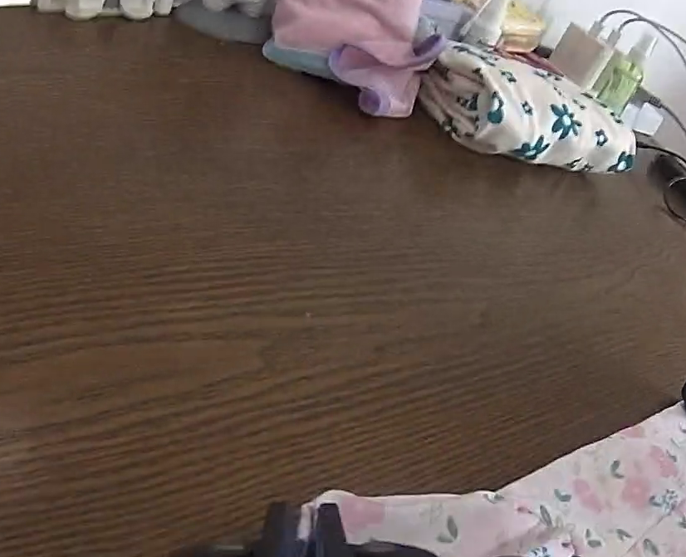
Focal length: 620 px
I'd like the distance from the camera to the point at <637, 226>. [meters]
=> about 0.454 meters
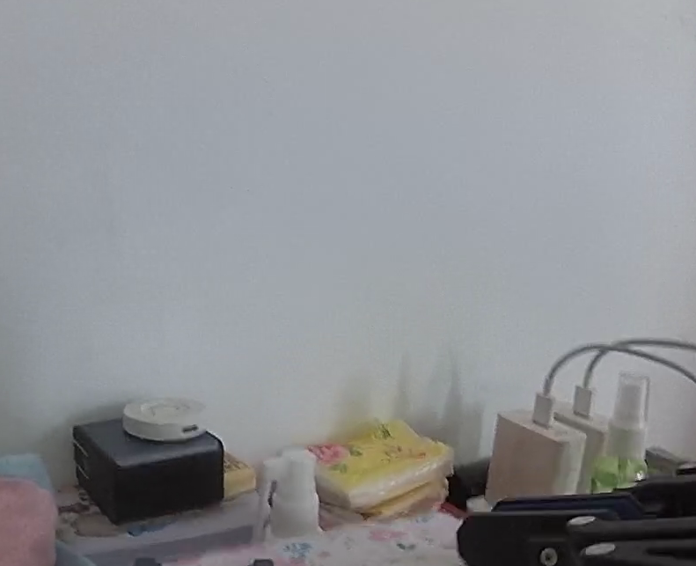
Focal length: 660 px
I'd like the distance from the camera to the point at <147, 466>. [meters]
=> about 0.245 meters
